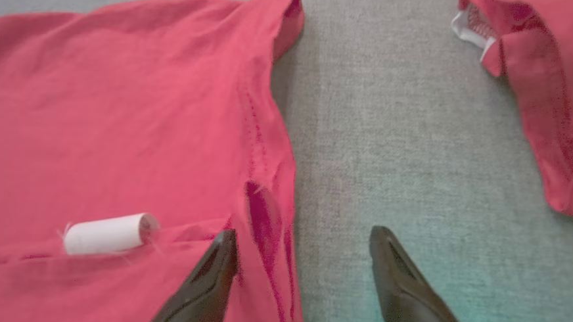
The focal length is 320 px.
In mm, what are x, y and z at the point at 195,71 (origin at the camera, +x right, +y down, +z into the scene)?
(-44, -42, 166)

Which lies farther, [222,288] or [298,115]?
[298,115]

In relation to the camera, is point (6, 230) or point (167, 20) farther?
point (167, 20)

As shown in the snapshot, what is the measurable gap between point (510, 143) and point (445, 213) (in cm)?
4.4

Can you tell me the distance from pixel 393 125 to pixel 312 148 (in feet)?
0.118

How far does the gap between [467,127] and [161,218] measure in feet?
0.421

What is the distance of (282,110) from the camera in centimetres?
14.9

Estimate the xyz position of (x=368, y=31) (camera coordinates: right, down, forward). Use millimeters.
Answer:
(43, -66, 179)

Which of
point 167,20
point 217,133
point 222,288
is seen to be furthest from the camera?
point 167,20

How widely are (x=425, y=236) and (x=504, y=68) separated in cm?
8.3

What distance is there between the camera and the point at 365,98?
0.149 m

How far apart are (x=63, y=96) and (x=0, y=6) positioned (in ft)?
0.487

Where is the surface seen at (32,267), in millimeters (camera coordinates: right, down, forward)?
(-91, 38, 113)

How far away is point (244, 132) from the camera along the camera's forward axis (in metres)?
0.131

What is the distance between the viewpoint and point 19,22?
0.192 meters

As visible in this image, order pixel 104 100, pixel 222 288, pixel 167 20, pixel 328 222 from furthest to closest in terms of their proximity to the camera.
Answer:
pixel 167 20 → pixel 104 100 → pixel 328 222 → pixel 222 288

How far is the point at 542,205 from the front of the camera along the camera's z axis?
11.1 cm

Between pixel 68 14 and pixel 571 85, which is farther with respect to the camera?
pixel 68 14

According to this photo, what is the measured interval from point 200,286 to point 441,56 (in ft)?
0.497

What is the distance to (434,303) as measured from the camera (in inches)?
2.71

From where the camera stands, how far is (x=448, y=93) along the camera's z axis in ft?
0.483

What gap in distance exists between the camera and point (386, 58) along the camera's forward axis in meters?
0.164

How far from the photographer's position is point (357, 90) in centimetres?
15.3
